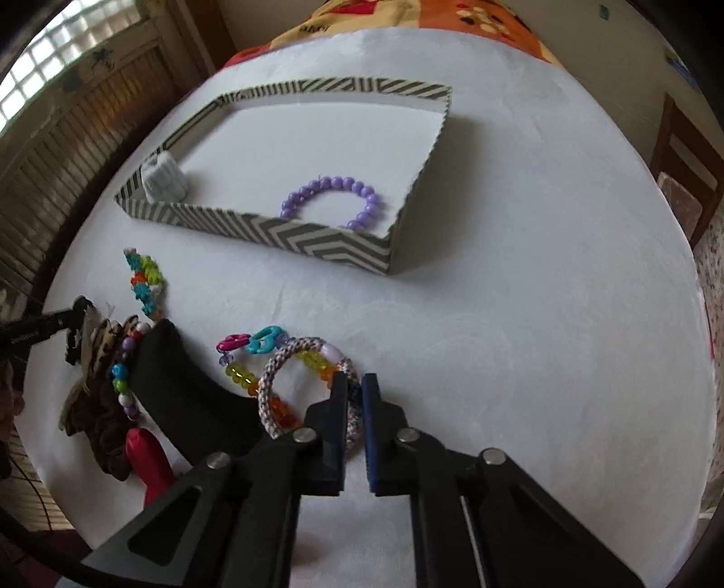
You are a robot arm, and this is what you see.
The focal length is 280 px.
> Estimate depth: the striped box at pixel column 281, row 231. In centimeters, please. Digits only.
15.7
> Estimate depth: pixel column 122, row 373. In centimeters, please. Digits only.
12.1
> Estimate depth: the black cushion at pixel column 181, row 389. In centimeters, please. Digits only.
12.5
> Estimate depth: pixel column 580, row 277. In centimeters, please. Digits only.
14.3
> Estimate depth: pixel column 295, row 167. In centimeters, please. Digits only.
21.9
